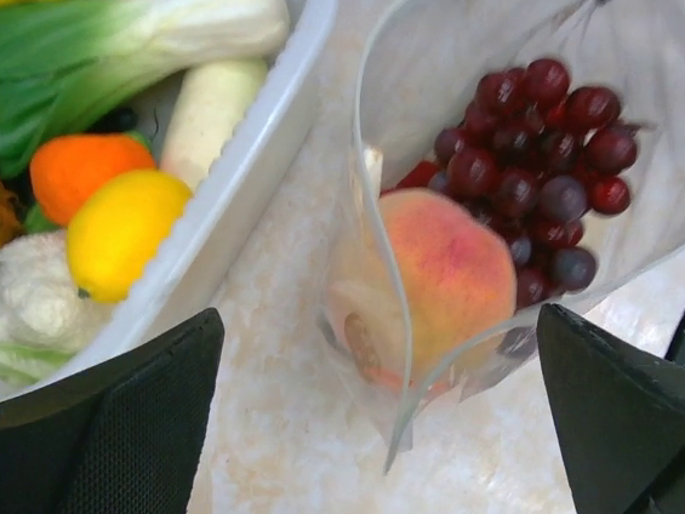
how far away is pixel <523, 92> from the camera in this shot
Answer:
219 millimetres
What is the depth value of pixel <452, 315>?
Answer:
195 millimetres
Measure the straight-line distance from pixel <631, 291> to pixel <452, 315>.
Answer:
255 millimetres
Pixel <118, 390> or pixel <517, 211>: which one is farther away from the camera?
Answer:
Pixel <517, 211>
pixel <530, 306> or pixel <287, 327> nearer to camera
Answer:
Pixel <530, 306>
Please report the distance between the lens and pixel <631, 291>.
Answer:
379 millimetres
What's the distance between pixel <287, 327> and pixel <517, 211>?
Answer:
221 millimetres
